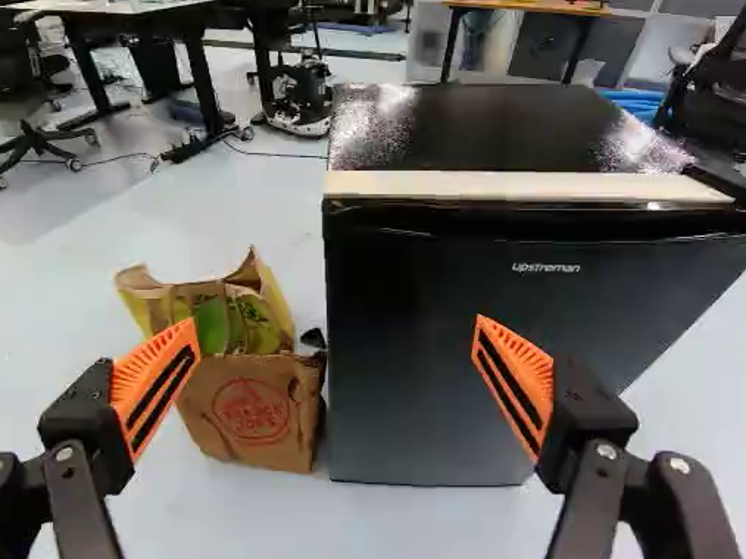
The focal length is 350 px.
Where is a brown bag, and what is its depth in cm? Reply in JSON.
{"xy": [250, 405], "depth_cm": 78.1}
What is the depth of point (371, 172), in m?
0.390
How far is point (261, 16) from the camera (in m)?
2.074
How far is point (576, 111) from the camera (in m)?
0.524
